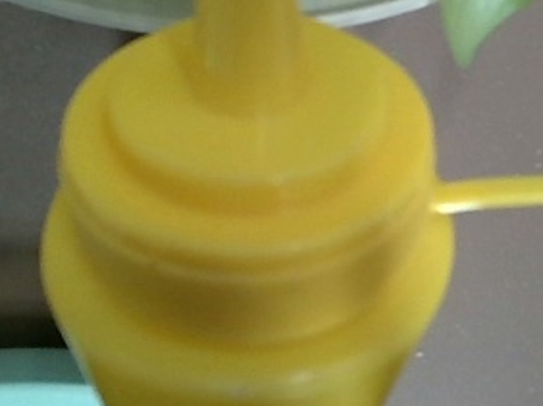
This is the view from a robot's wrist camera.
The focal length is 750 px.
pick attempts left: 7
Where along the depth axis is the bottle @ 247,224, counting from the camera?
0.072 meters
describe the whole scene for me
A yellow plastic squeeze bottle with a nozzle top fills most of the view, with a thin yellow strap sticking out to its right. It's in front of a dark grayish-brown surface, with a pale round-edged object and a green leaf-like tip along the top. Part of something pale teal shows in the bottom left corner.
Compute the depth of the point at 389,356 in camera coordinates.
0.093 meters
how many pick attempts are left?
7 pick attempts left
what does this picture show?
A slightly blurry close-up of the top of a yellow squeeze bottle over a dark grayish-brown surface.
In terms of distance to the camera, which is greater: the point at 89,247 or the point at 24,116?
the point at 24,116
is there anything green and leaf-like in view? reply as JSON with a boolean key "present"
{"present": true}
